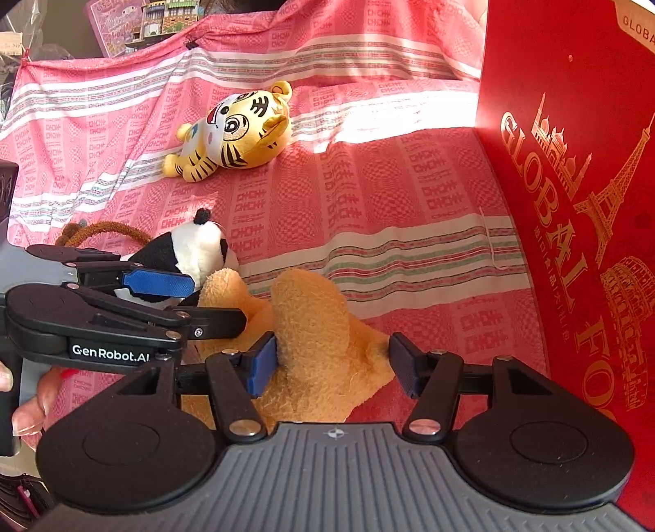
Measured from the camera, the orange plush bear seen at (x=319, y=343) is 4.9 in away.
In this photo, of the yellow tiger plush seen at (x=237, y=131) and the panda plush seen at (x=192, y=254), the one closer to the camera is the panda plush.
Seen from the camera, the pink patterned cloth seen at (x=389, y=196) lies at a depth of 11.8 in.
The camera's distance to the surface at (x=455, y=125) is greater than its distance to the surface at (x=359, y=390) by 8.5 in.
